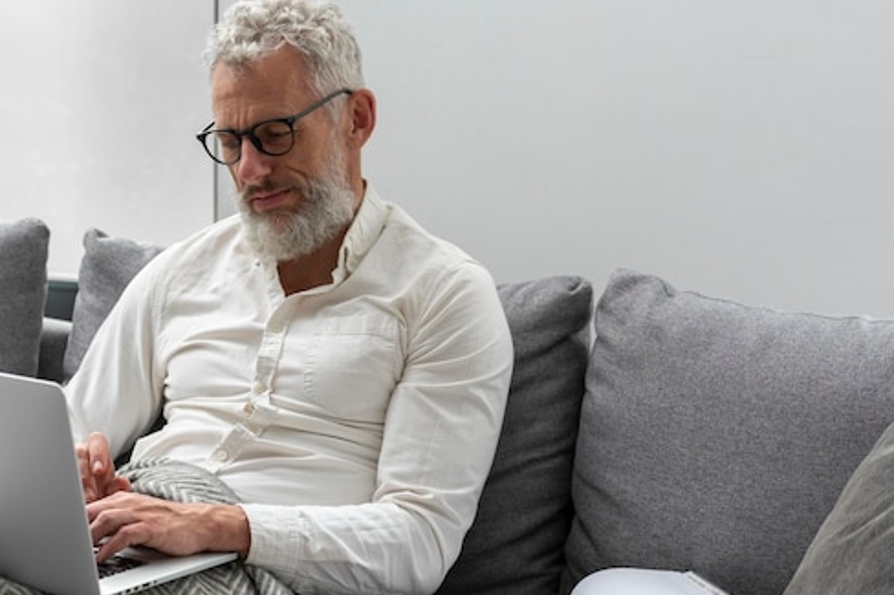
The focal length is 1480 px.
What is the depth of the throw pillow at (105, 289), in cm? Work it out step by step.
Opposite edges: (156, 245), (63, 378)
Actual size ≈ 26.5 cm
Apparent size = √((156 − 63)² + (378 − 245)²) = 162 px
Distance from the camera = focal length × actual size / apparent size = 1480 × 26.5 / 162 = 242.1 cm
